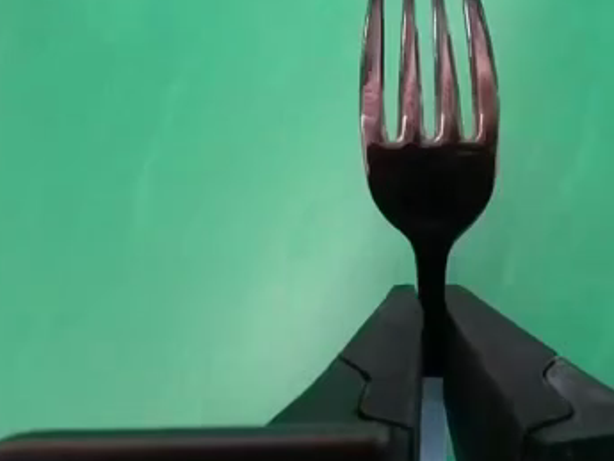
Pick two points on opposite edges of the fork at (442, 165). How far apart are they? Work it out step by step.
Real size ≈ 2.1 cm
Edges: (365, 165), (495, 165)
Size in pixels = 495 - 365 = 130 px
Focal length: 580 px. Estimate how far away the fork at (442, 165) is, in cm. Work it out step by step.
Distance = focal length × real size / size in pixels = 580 × 2.1 / 130 = 9.4 cm
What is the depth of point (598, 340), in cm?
14.3
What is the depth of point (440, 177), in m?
0.094
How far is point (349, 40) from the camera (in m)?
0.171
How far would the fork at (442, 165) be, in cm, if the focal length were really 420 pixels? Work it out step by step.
Distance = focal length × real size / size in pixels = 420 × 2.1 / 130 = 6.8 cm
